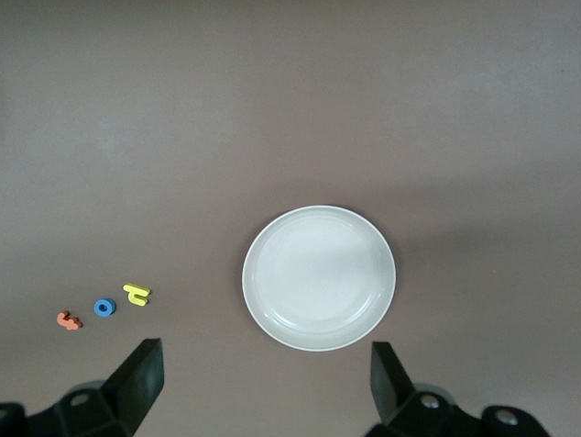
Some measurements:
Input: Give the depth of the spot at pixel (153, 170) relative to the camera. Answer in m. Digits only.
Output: 0.453
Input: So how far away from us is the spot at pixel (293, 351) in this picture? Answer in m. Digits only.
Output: 0.501
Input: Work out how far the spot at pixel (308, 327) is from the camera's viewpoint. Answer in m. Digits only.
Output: 0.485
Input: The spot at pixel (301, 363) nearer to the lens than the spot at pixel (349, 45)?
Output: No.
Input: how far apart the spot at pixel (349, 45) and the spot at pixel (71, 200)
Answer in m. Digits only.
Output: 0.403
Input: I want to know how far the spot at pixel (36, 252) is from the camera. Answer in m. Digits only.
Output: 0.473
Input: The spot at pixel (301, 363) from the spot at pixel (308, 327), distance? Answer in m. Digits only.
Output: 0.061
